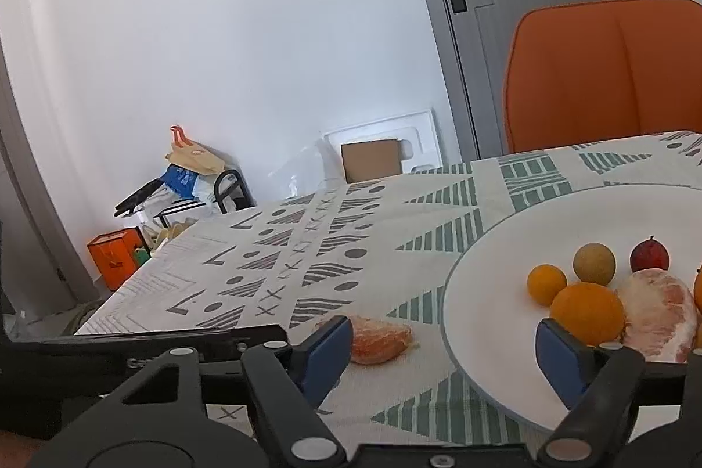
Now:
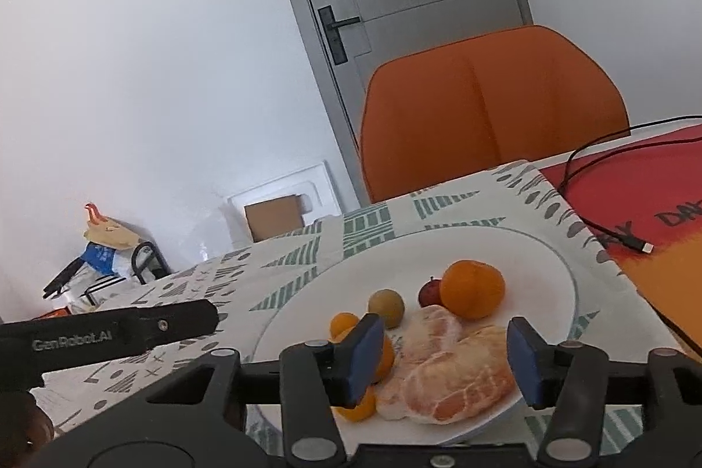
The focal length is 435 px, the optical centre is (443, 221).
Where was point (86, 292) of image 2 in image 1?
[161, 214]
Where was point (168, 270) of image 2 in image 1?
[251, 200]
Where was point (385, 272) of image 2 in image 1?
[583, 224]
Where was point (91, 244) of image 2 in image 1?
[173, 166]
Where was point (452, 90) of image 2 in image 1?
[601, 49]
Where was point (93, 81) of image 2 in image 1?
[192, 4]
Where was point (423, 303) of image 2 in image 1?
[640, 265]
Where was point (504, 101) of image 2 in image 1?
[651, 69]
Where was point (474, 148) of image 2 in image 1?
[618, 113]
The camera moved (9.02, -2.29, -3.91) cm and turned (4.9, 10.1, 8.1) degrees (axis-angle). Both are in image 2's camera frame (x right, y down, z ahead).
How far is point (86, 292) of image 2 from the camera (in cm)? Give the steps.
In image 1: (161, 214)
Lens distortion: too large to triangulate
Depth ~ 153.2 cm
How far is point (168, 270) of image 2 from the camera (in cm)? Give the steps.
In image 1: (251, 200)
Lens distortion: too large to triangulate
Depth ~ 171.9 cm
